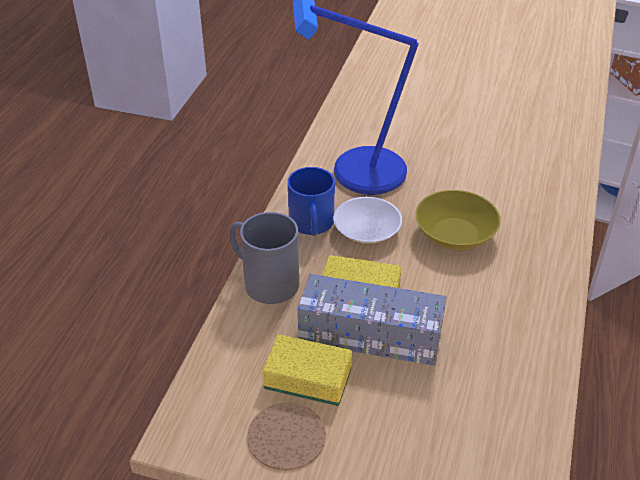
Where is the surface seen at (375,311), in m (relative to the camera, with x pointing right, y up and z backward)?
(0.075, -0.096, -1.152)

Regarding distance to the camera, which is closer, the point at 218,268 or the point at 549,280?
the point at 549,280

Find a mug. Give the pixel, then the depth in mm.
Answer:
[311, 208], 1310 mm

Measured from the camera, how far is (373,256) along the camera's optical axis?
1.331 meters

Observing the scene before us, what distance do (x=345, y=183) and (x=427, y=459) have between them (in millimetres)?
540

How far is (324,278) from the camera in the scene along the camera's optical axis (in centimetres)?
119.8

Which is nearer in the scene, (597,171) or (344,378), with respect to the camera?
(344,378)

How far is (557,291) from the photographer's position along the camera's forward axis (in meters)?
1.275

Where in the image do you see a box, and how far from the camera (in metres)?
(372, 318), 1.142 metres

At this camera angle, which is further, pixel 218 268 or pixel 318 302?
pixel 218 268

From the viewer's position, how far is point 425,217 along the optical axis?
137.3 cm

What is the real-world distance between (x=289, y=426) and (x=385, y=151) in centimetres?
59.2

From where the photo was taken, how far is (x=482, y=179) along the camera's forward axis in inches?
58.06

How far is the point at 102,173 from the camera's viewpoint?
2.964 m

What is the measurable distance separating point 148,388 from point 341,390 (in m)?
1.273

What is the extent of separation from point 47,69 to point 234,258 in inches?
55.16

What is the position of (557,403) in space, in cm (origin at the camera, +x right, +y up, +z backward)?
(31.2, -21.5, -112.3)

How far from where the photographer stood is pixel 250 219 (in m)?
1.234

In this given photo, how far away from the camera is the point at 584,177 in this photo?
1479mm
